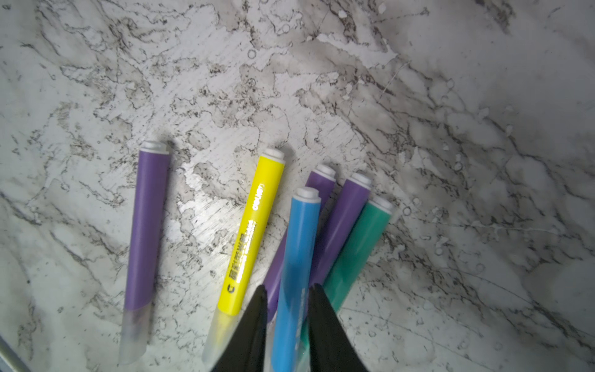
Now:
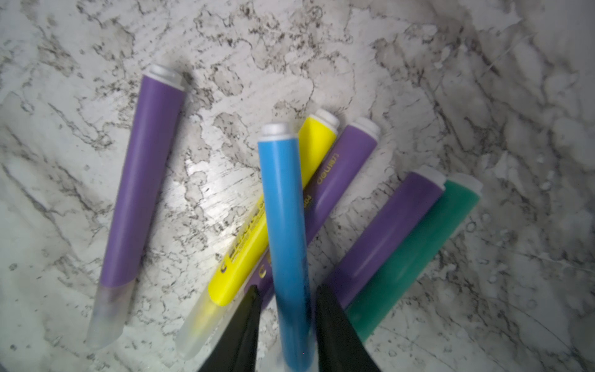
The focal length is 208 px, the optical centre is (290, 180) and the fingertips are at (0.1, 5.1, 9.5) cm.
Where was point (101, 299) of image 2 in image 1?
[126, 321]
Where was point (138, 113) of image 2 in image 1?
[139, 177]
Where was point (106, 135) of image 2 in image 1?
[119, 195]
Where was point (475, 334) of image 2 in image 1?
[439, 304]
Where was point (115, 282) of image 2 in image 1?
[135, 305]
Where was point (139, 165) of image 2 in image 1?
[143, 212]
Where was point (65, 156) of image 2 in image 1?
[92, 216]
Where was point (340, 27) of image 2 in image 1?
[270, 88]
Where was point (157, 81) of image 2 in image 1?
[149, 153]
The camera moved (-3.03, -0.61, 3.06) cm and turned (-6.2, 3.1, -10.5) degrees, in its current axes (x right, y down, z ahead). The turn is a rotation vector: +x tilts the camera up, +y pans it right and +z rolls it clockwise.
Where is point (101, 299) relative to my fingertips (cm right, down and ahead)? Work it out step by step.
Match in image 1: (126, 321)
Lens distortion: small, but non-square pixels can throw off triangulation
Estimated depth ≈ 10.0 cm
Right of the camera ≈ -9.1 cm
Down from the camera ≈ 5.4 cm
From the fingertips = (right, down, depth) - fingertips = (-9.1, 5.4, 10.0) - (0.1, 5.1, 9.5) = (-9.2, 0.3, 0.5) cm
Would closing now pinch that exact spot? no
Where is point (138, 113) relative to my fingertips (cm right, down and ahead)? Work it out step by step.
Match in image 1: (139, 177)
Lens distortion: small
Corrected for the turn = (139, 177) rotated by (6.2, -3.1, 10.5) degrees = (124, 124)
Disparity in x = 124 - 138 = -14 px
Pixels from centre = 124 - 290 = -166 px
Depth = (focal length * move right - pixels from centre * move ahead) / disparity = (208 * (-3.03) - (-166) * 3.06) / (-14) = (-630.24 - (-507.96)) / (-14) = -122.28 / (-14) = 8.7 cm
Right of the camera ≈ -6.3 cm
Down from the camera ≈ -2.6 cm
From the fingertips = (right, down, depth) - fingertips = (-6.3, -2.6, 8.7) - (0.1, 5.1, 9.5) = (-6.4, -7.7, -0.8) cm
Would closing now pinch that exact spot? no
